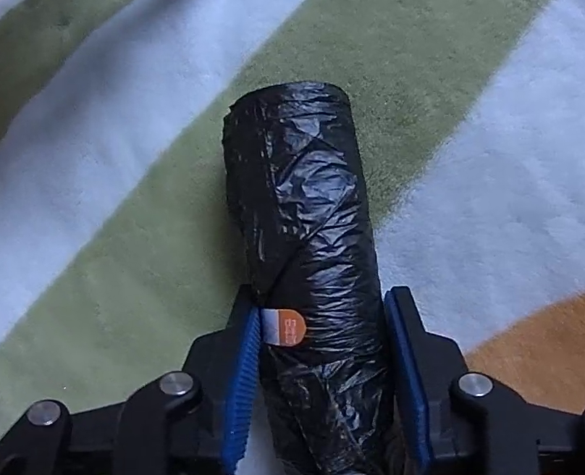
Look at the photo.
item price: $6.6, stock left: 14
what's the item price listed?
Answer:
the item price is $6.6.
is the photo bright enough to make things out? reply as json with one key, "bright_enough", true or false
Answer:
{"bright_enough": true}
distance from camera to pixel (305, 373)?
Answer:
Roughly 3.9 inches.
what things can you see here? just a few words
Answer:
black plastic-looking roll, gripper fingers, soft cloth
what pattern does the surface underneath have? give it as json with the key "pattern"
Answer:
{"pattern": "wide stripes"}
